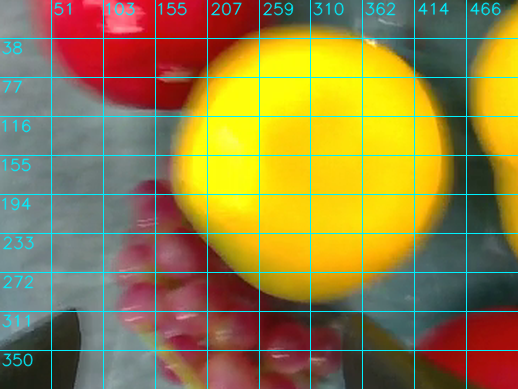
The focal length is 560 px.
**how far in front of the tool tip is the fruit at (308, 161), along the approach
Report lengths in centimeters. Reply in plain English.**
It's 2.5 cm.

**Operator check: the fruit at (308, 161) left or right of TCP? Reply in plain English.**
Should be right.

